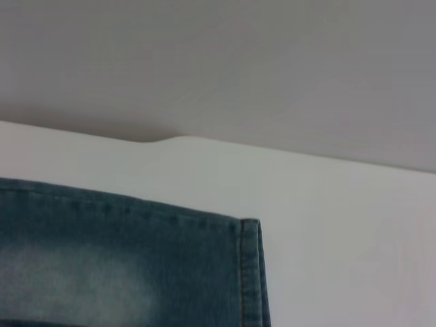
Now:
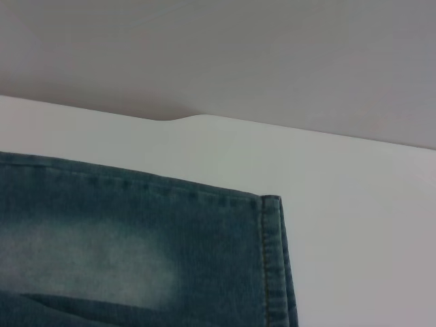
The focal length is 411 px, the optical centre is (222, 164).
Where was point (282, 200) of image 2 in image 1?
[260, 224]
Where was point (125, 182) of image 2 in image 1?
[107, 206]
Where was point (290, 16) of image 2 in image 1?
[266, 49]
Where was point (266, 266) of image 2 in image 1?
[243, 289]
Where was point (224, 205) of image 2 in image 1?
[204, 228]
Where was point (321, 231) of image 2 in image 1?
[297, 254]
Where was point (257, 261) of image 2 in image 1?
[235, 285]
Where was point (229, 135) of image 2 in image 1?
[210, 158]
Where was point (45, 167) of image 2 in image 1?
[28, 192]
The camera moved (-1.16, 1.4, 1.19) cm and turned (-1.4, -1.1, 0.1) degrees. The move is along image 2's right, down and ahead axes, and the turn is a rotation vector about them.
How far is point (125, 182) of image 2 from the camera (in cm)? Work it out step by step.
Match in image 1: (107, 206)
Lens distortion: small
Corrected for the turn = (107, 206) rotated by (1.4, 1.1, -0.1) degrees = (116, 196)
Shift in y = 196 - 182 = 14 px
Pixels from centre = 196 - 164 = 32 px
Depth = (focal length * move down - pixels from centre * move ahead) / shift = (411 * 1.4 - 32 * 1.19) / 14 = (575.4 - 38.08) / 14 = 537.32 / 14 = 38.4 cm
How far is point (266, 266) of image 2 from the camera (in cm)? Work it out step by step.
Match in image 1: (243, 289)
Lens distortion: small
Corrected for the turn = (243, 289) rotated by (1.4, 1.1, -0.1) degrees = (251, 278)
Shift in x = 251 - 266 = -15 px
Pixels from centre = 251 - 222 = 29 px
Depth = (focal length * move right - pixels from centre * move ahead) / shift = (411 * (-1.16) - 29 * 1.19) / (-15) = (-476.76 - 34.51) / (-15) = -511.27 / (-15) = 34.1 cm
